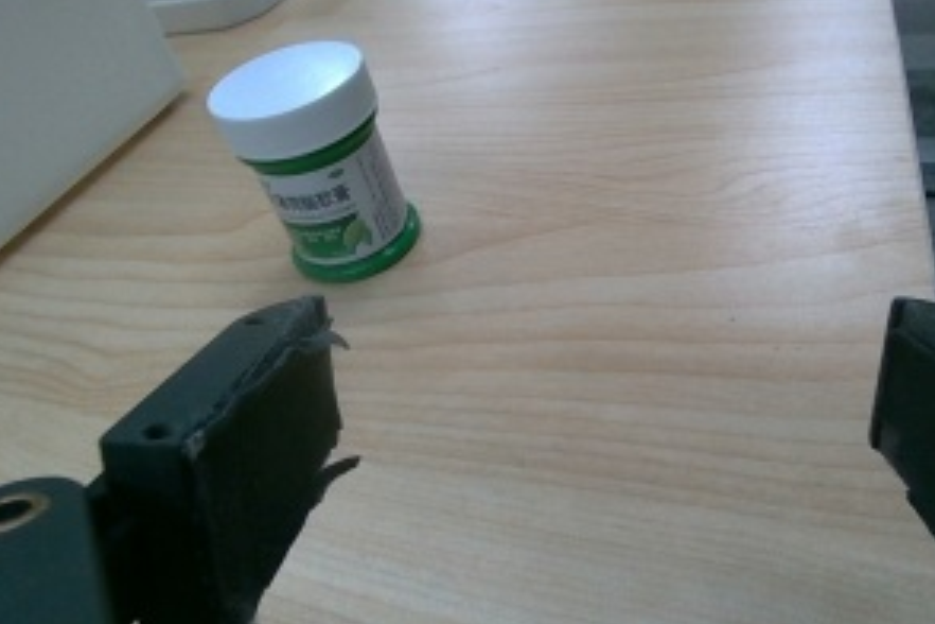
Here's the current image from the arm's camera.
Input: How wide is the small bottle at (294, 100), so I know how far to open the claw? Round it.
Output: 3cm
Input: Could you tell me how long the small bottle at (294, 100) is in the real world? Round it.
Output: 6cm
